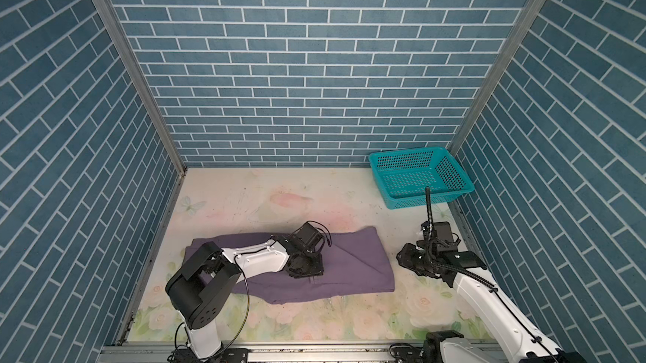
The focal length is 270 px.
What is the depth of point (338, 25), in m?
0.819
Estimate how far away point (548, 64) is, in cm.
74.7
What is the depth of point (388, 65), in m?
0.919
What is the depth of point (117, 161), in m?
0.843
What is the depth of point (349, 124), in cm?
109.4
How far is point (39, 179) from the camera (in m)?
0.584
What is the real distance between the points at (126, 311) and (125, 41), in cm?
84.7
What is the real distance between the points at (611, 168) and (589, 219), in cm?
12.2
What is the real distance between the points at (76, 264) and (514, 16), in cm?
138.4
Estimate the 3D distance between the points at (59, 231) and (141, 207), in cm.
32.5
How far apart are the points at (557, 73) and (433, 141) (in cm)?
47.0
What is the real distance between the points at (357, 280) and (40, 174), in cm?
86.3
